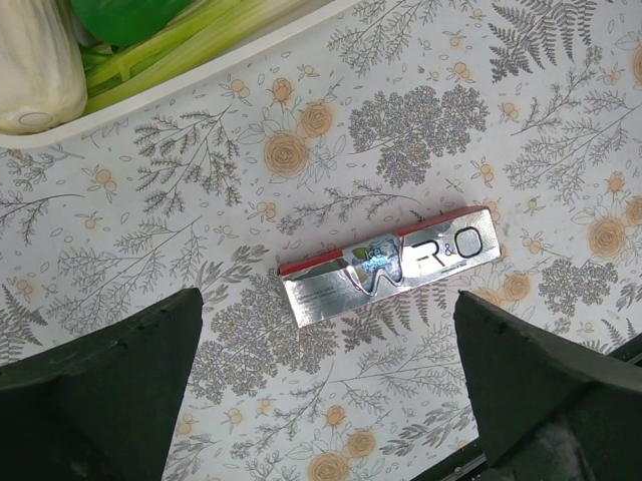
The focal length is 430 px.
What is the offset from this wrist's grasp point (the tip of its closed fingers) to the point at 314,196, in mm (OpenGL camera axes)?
(-7, 60, -242)

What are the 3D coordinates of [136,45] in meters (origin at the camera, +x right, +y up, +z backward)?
(-0.142, 0.150, -0.334)

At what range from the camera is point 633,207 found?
421mm

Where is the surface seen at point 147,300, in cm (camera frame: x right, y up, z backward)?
(-15.3, -5.3, -38.5)

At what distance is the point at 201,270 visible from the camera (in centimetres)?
38.7

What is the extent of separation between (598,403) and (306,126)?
34.8 cm

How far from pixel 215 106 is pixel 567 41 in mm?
334

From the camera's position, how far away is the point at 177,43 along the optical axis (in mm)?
344

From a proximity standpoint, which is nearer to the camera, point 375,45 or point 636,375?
point 636,375

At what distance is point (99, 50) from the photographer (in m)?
0.340

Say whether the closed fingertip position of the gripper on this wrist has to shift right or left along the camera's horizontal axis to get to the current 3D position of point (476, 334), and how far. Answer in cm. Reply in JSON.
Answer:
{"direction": "right", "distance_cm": 4.5}

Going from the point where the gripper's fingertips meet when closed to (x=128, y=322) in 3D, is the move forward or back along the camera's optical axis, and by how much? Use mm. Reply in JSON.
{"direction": "back", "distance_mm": 37}

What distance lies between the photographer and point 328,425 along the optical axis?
409mm

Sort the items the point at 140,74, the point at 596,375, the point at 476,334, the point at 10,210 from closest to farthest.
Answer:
the point at 596,375 → the point at 476,334 → the point at 140,74 → the point at 10,210

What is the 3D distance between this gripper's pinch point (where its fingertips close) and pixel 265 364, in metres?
0.272

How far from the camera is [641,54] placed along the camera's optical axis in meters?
0.409

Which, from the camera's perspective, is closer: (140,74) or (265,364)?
(140,74)

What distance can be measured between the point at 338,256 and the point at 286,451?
0.200 metres

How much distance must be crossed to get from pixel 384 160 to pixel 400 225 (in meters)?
0.062

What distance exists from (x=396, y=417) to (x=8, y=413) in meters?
0.400

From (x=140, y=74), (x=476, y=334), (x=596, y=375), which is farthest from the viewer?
(x=140, y=74)

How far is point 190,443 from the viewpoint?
398 millimetres

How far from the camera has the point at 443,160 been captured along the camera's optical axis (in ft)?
1.310

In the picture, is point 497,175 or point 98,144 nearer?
point 98,144

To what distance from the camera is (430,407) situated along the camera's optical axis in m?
0.417

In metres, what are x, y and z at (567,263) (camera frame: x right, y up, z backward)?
(0.244, -0.022, -0.419)

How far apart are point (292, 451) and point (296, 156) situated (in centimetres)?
27.7
